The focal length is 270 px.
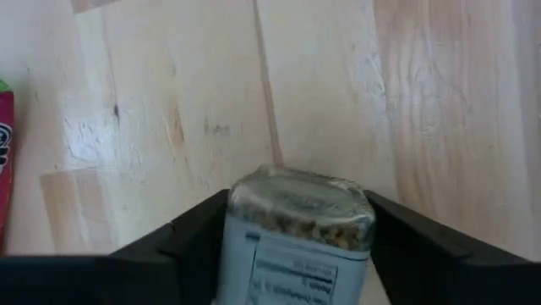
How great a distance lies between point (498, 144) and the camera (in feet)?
0.319

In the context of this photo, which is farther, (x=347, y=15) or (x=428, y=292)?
(x=347, y=15)

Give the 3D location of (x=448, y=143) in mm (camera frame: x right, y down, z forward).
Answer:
(66, -4, 101)

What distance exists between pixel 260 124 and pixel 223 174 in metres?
0.028

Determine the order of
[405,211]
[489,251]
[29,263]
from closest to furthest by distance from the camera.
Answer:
[29,263], [489,251], [405,211]

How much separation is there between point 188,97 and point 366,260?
3.76 inches

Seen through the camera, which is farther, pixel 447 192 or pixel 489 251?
pixel 447 192

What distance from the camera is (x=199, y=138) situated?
0.123 m

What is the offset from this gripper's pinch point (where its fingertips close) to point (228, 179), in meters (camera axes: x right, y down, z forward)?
(-0.029, -0.007, 0.013)

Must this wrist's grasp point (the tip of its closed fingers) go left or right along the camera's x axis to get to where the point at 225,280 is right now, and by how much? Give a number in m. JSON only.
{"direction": "left", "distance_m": 0.024}

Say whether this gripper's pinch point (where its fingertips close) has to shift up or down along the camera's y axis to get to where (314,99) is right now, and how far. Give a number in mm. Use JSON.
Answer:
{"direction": "up", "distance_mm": 40}

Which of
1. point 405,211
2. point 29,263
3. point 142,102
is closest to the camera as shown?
point 29,263

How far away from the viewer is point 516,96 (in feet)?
0.310

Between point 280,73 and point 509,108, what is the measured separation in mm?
83

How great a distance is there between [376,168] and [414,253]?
0.042m

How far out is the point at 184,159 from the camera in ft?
0.415

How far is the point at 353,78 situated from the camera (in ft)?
0.348

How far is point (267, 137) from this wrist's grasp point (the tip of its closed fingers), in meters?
0.029

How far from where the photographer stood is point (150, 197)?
13.3 cm

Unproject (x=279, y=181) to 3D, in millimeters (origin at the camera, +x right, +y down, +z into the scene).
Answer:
(3, 9, 88)

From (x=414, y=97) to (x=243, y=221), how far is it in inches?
3.03

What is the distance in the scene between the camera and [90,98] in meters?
0.135

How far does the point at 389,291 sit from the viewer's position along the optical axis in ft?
0.275

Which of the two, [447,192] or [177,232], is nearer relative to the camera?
[177,232]

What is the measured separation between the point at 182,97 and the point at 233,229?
0.071m

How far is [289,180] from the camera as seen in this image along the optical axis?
0.297 feet

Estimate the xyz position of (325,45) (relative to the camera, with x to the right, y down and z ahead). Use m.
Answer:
(0.022, -0.042, 0.107)
